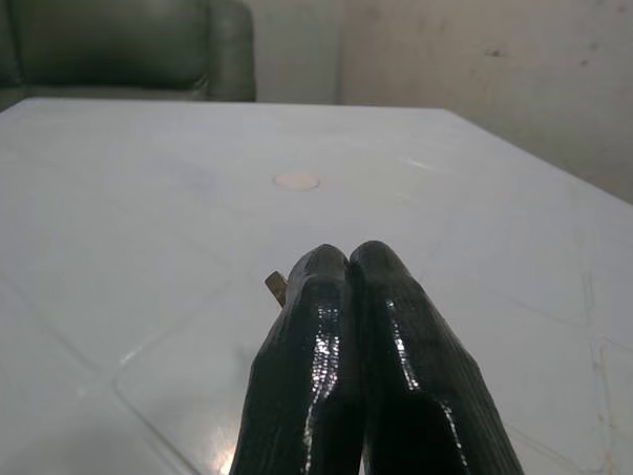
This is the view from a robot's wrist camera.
Work out how far the point at [183, 326] is from the camera's viewpoint. (Unit: centimeters) A rough figure will do. Write numbers in words. -> twenty-four centimetres
Can you tell me whether the point at [223, 346] or the point at [592, 243] is closer to the camera? -> the point at [223, 346]
From this vantage point, how far off is the point at [410, 231], in centimeters? A rough figure will do. Write numbers in words. -> thirty-six centimetres
How far is the point at [183, 326] from the point at [183, 254], in centimeters? A rough figure will do. Write numbers in words. -> eight centimetres
hey which is further back, the point at [509, 59] or the point at [183, 254] -> the point at [509, 59]
What's the camera depth reading for the point at [461, 64], in centimeters? A rough figure will do. Write numbers in words. -> ninety-eight centimetres
Can you measure the point at [223, 346] to the point at [461, 64], in centimeters? A rough figure will do. Write numbers in words. -> ninety-six centimetres
